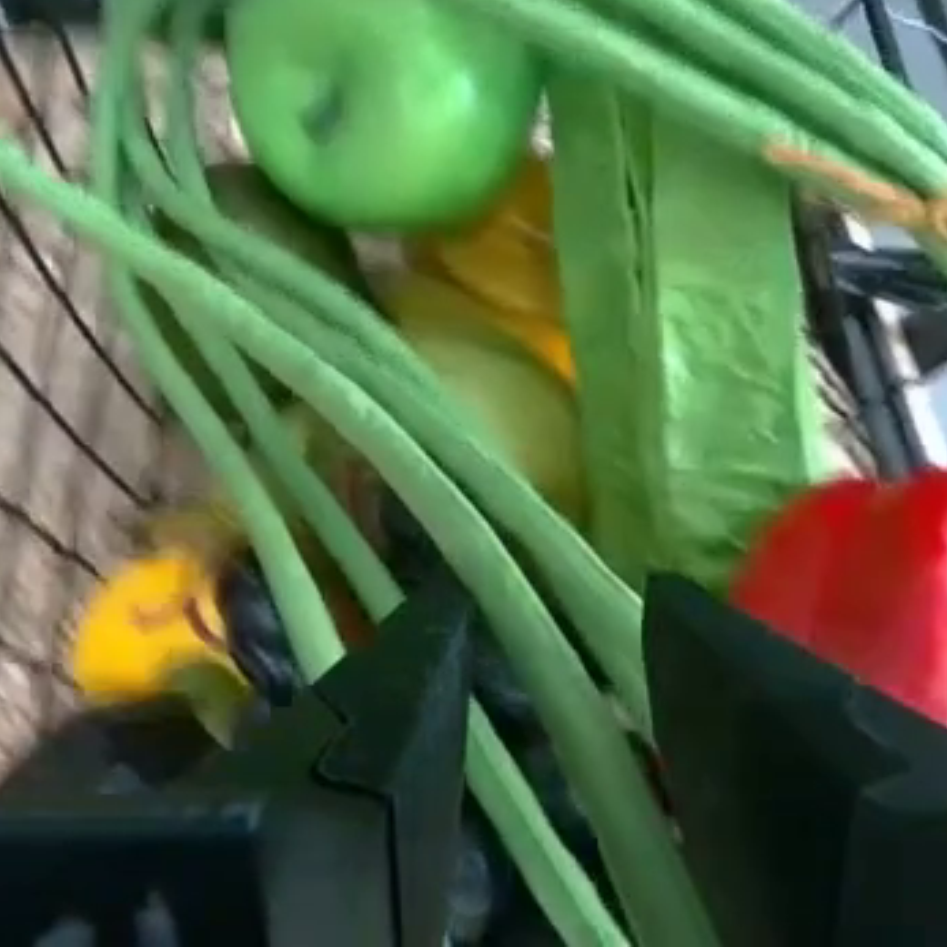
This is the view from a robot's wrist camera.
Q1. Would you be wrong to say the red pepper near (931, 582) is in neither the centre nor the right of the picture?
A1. Yes

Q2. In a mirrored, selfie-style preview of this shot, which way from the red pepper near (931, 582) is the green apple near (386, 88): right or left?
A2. Right

